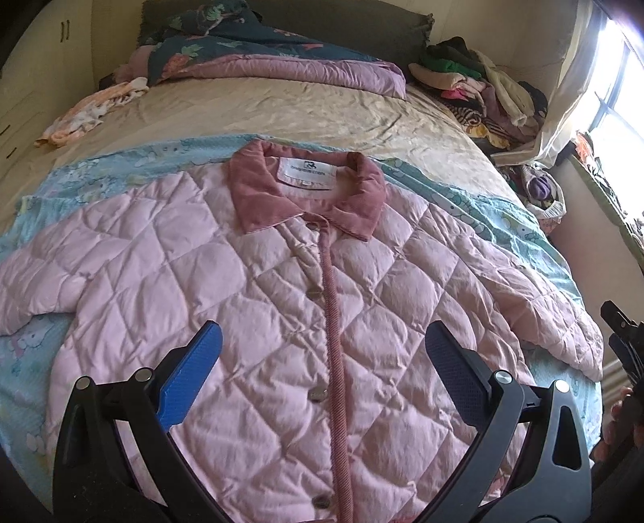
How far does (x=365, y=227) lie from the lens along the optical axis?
0.31 meters

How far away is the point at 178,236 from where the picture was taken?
0.820 ft

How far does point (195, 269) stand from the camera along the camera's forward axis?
233 mm

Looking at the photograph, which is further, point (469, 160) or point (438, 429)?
point (469, 160)

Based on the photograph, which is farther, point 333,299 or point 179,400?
point 333,299

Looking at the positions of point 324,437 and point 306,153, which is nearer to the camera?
point 324,437

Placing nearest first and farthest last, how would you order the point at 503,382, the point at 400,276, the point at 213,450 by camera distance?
the point at 503,382 → the point at 213,450 → the point at 400,276

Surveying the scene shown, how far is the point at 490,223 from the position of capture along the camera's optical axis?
41.0cm

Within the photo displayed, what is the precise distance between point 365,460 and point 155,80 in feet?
4.47

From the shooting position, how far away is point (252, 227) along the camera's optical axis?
11.04 inches

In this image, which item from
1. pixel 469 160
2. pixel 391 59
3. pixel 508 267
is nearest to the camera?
pixel 508 267

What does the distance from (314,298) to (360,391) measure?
0.328 ft

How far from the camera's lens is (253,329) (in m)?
0.21

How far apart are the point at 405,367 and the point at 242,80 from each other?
1059 mm

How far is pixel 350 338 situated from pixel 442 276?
5.87 inches

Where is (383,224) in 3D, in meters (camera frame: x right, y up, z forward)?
(0.082, 0.042, 0.322)

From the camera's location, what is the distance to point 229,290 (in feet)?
0.75

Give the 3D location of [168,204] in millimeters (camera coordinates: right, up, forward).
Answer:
(-199, 67, 272)

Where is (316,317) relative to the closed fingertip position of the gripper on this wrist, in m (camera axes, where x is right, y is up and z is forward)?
(-0.005, -0.023, 0.098)

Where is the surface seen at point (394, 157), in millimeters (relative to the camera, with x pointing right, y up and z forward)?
(149, 203, 468)

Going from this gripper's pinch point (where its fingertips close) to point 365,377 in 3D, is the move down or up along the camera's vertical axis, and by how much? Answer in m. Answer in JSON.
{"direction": "down", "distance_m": 0.071}

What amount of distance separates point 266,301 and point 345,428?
13.7cm

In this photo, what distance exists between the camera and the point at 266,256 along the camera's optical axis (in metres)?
0.26

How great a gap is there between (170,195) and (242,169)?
0.348 feet

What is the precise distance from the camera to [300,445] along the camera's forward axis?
0.15m

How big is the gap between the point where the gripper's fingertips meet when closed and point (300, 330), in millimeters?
94

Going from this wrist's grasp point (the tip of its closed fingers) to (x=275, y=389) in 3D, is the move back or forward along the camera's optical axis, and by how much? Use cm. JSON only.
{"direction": "forward", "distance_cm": 4.5}
